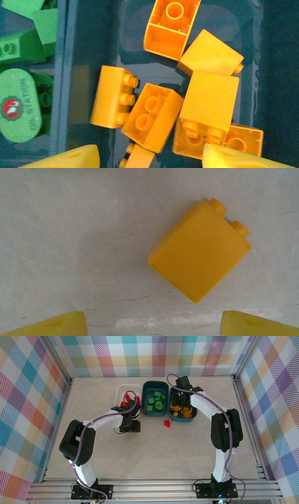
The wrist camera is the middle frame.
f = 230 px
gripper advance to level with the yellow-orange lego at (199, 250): 1 in
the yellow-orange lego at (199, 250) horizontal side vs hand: Right
